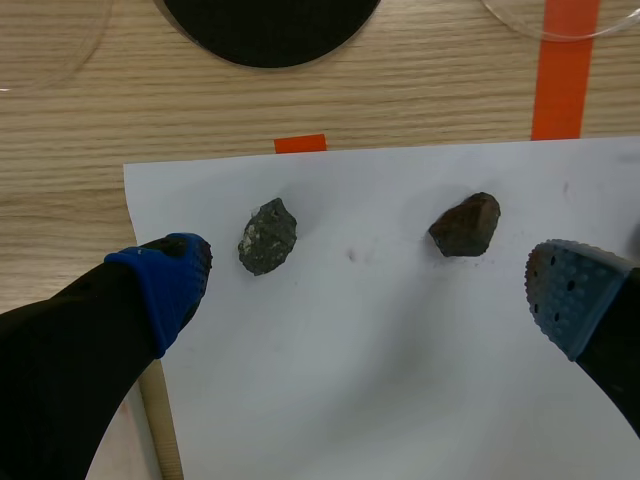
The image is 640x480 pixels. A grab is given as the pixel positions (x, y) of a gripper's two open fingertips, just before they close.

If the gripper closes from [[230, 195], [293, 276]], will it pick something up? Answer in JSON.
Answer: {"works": true}

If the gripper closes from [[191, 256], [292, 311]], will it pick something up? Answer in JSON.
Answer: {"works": false, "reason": "misses"}

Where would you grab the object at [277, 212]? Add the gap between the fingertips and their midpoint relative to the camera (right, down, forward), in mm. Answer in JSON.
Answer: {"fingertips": [[226, 203], [311, 263]], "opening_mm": 42, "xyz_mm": [-21, -5, 159]}

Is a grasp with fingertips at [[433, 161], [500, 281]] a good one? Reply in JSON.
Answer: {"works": true}

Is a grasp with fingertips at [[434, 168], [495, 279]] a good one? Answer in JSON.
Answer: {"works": true}

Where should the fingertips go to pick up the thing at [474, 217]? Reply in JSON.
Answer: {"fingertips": [[440, 185], [491, 265]]}

